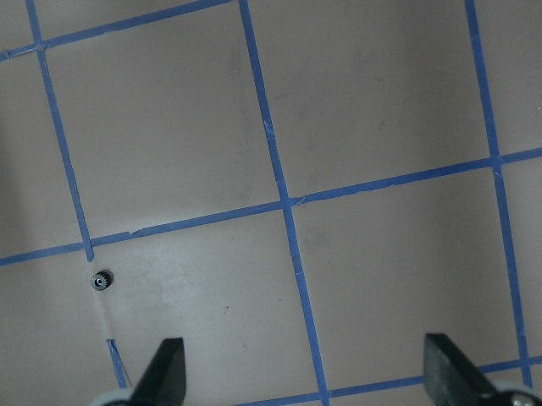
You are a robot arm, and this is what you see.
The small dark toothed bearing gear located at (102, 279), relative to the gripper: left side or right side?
Confirmed: left.
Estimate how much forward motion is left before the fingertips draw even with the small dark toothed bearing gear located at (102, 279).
The small dark toothed bearing gear located at (102, 279): 30.6 centimeters.
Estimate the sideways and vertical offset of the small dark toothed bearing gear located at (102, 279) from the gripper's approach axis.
In the gripper's frame, pointing the fingers straight at the small dark toothed bearing gear located at (102, 279) calls for a shift of 21.7 centimeters to the left and 6.9 centimeters down.
